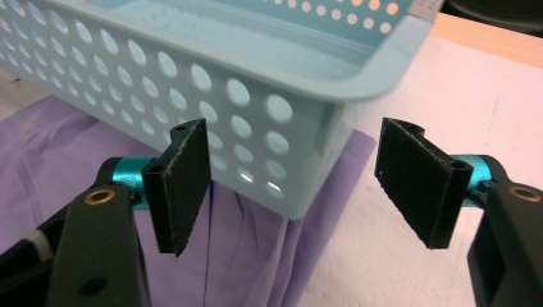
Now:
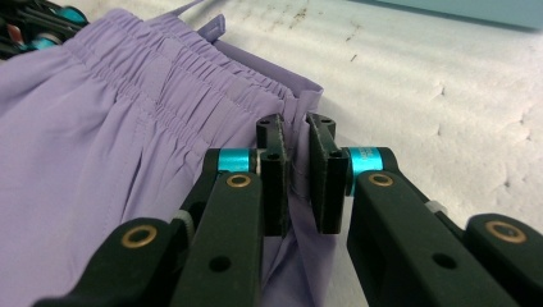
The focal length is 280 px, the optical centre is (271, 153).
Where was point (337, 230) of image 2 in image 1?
on the gripper
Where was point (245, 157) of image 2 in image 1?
moved
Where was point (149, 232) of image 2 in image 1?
on the gripper
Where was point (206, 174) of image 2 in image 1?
on the gripper
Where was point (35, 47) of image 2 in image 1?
out of view
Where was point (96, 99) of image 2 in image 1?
out of view
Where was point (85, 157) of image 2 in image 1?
out of view
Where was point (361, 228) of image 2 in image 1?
on the gripper
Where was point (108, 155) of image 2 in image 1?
out of view
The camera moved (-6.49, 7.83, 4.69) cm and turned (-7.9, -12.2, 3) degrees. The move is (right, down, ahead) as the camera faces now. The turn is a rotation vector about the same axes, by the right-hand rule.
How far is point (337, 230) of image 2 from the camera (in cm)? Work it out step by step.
Same point in image 1: it moves with the camera, so can't triangulate
Depth by eye ~ 8.4 cm
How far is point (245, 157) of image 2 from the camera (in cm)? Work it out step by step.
Same point in image 1: it moved, so can't triangulate
Depth by eye ~ 8.4 cm
